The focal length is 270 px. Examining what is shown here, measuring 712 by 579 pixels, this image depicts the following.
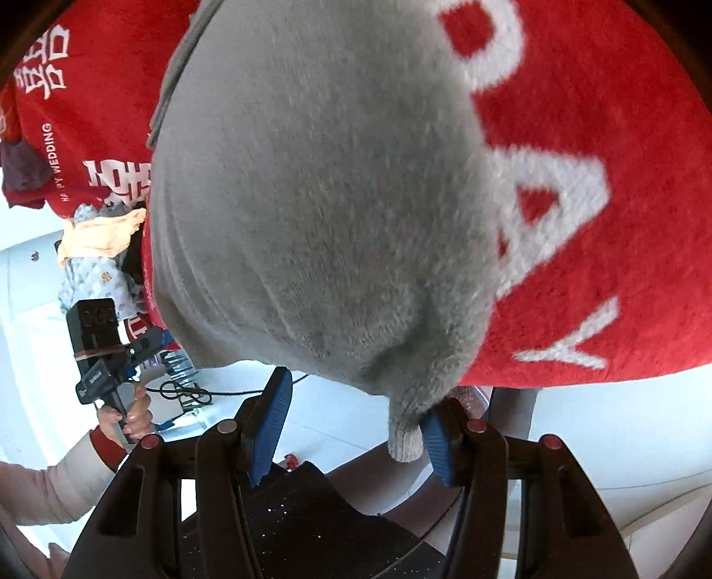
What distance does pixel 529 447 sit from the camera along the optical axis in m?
0.067

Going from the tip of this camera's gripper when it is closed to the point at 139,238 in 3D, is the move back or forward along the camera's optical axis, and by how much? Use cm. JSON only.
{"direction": "forward", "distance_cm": 62.7}

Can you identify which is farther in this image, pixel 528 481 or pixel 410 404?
pixel 410 404

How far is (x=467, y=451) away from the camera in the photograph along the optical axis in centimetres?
7.2

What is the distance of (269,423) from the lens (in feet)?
0.288

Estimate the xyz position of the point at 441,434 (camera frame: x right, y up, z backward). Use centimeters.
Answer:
(3.0, -4.4, -8.0)

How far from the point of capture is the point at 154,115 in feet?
0.735

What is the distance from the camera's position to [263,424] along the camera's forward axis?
0.274 feet

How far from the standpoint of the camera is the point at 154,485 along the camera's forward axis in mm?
48

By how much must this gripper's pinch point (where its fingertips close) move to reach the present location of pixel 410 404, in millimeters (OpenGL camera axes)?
(22, -2, 32)

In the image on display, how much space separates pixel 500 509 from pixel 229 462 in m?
0.075

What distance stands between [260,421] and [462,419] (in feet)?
0.230

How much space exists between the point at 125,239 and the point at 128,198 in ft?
0.522

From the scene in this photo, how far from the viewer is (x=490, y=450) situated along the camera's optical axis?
6.4 cm

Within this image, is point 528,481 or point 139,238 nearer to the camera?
point 528,481

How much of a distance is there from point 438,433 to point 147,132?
2.470 ft

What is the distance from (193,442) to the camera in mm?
72

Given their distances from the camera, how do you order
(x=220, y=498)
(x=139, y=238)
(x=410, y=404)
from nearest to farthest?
(x=220, y=498)
(x=410, y=404)
(x=139, y=238)

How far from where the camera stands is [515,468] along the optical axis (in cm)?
6.3

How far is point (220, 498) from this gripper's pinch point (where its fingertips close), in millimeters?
87

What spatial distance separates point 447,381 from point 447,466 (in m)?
0.030

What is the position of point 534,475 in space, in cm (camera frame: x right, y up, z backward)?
(5.8, -5.4, -5.8)

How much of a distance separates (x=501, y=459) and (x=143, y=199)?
1.113m

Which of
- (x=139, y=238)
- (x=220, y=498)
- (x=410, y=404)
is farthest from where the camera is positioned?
(x=139, y=238)

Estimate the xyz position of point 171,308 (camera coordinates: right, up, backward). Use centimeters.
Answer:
(-19.9, -0.6, -25.5)

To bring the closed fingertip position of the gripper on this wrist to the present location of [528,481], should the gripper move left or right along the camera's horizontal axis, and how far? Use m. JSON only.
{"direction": "right", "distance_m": 0.057}
